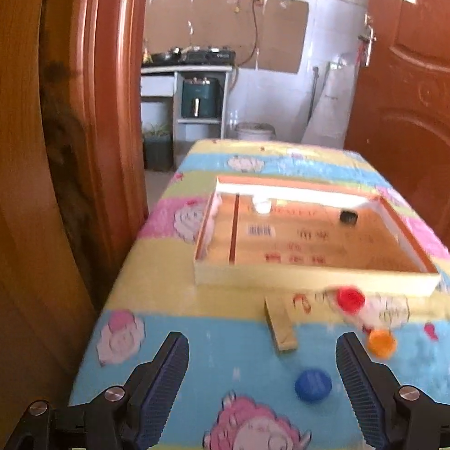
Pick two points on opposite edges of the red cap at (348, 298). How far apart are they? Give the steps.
Actual size ≈ 3.4 cm
Opposite edges: (337, 289), (361, 309)
Apparent size = √((361 - 337)² + (309 - 289)²) = 31 px
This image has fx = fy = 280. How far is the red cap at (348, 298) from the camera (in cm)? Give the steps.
Depth = focal length × actual size / apparent size = 280 × 3.4 / 31 = 30.7 cm
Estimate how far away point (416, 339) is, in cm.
27.1
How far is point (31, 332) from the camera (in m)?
0.154
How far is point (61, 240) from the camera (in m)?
0.202
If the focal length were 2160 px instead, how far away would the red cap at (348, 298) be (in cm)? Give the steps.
Depth = focal length × actual size / apparent size = 2160 × 3.4 / 31 = 236.9 cm
